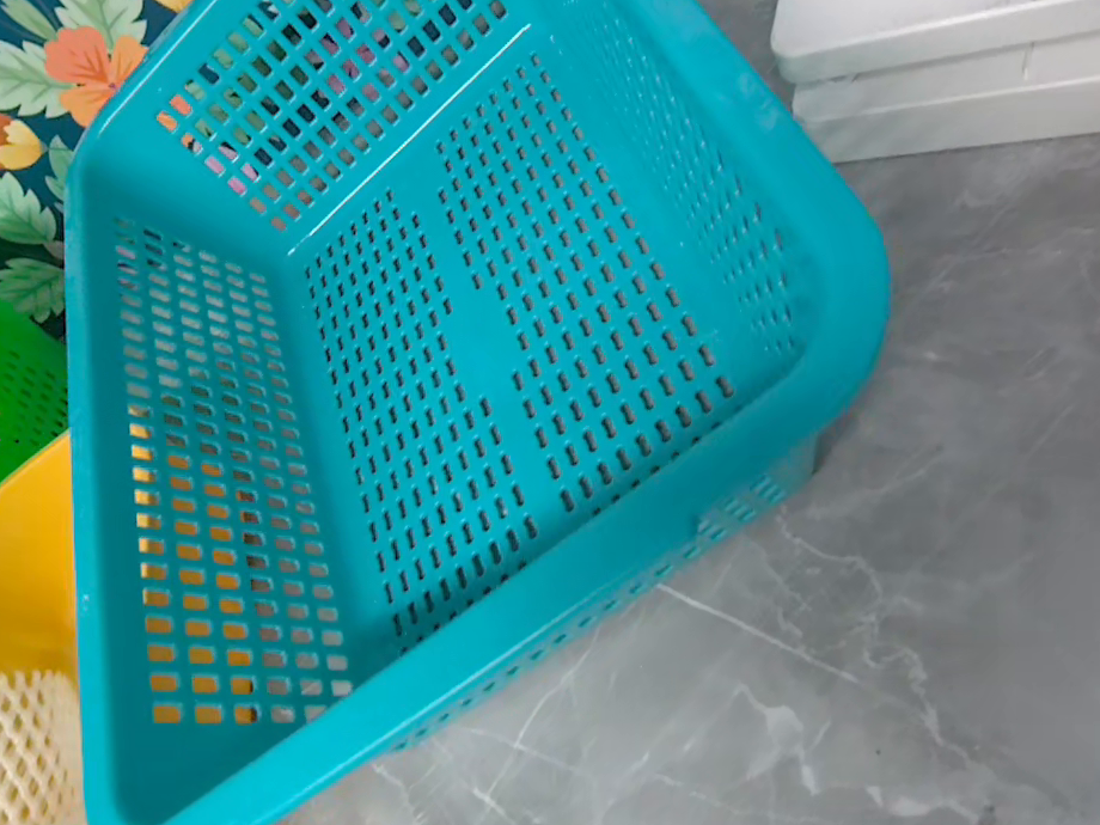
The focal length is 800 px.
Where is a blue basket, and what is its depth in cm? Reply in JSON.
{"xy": [476, 266], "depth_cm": 37.5}
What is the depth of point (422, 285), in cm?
39.0
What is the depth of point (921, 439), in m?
0.256
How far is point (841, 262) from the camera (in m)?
0.170
